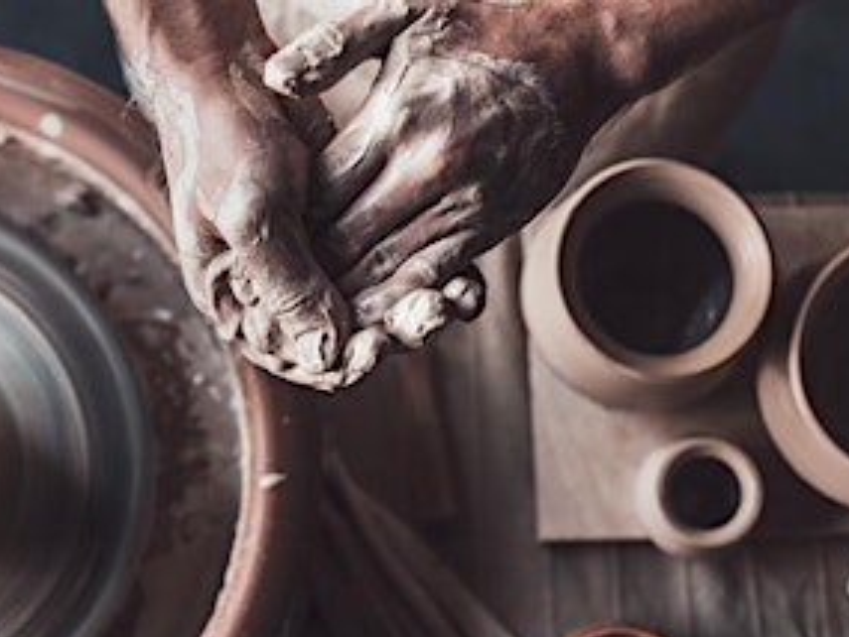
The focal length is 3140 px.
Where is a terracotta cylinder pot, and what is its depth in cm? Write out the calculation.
Pixel: (647, 284)
Opposite edges: (552, 367), (743, 200)
Size in the image = √((743 − 552)² + (367 − 200)²) = 254 px
Physical size ≈ 12.5 cm
Distance = focal length × physical size ÷ size in the image = 3140 × 12.5 ÷ 254 = 154.5 cm
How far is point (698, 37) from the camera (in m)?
1.33
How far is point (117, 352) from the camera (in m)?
1.53
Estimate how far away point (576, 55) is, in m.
1.31
